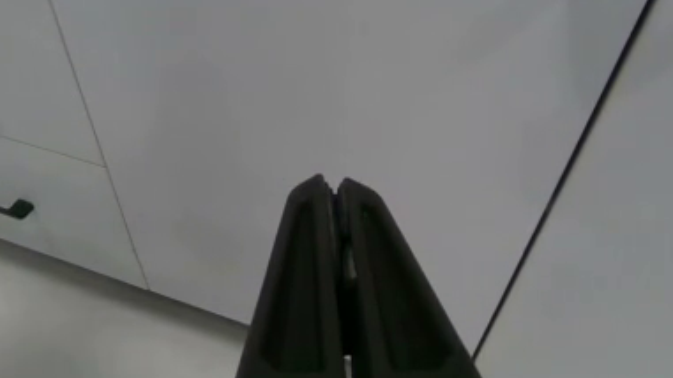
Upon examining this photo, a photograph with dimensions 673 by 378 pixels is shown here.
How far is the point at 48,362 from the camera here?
74.8 cm

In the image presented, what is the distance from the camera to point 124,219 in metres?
0.62

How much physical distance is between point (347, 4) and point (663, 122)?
194 mm

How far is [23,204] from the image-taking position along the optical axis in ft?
2.15

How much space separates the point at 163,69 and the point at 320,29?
139 mm

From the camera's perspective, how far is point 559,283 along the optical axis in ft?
1.54

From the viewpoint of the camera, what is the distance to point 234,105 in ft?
1.45

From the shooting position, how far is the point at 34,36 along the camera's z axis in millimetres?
452

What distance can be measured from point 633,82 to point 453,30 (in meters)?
0.10

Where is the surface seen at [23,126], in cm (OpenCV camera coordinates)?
(-31.1, -6.2, 55.1)

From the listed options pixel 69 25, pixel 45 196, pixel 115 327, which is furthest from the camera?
pixel 115 327

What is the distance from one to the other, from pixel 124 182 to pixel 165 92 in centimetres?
15.4

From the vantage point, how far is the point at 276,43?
0.39 meters

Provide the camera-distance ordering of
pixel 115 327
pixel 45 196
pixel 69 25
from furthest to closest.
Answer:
pixel 115 327, pixel 45 196, pixel 69 25

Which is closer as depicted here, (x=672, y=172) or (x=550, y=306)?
(x=672, y=172)

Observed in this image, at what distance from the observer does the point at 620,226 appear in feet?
1.33

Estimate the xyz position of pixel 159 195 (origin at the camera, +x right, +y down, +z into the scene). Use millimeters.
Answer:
(-176, 7, 562)

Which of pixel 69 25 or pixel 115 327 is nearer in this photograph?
pixel 69 25

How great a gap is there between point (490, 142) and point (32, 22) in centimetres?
36.0

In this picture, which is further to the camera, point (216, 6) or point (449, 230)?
point (449, 230)

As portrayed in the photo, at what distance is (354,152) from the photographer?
0.44 meters

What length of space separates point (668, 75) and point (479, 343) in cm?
33.5

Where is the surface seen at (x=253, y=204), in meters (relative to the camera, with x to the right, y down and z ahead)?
(-0.077, 0.015, 0.527)
